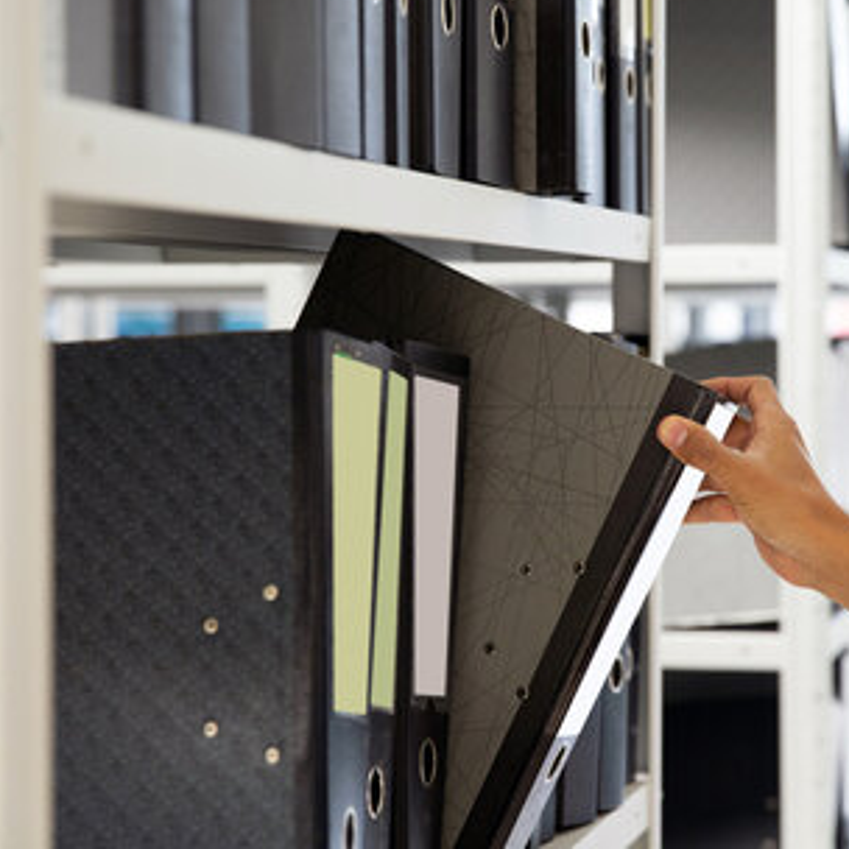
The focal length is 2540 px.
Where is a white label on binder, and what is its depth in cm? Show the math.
Location: (434, 529)
Opposite edges: (431, 694), (437, 381)
Apparent size = √((437 − 431)² + (694 − 381)²) = 313 px
Actual size ≈ 18.5 cm
Depth = focal length × actual size / apparent size = 2540 × 18.5 / 313 = 150.1 cm
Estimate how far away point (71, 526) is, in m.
1.378
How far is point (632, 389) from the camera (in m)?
1.514
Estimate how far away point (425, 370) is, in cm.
148.7
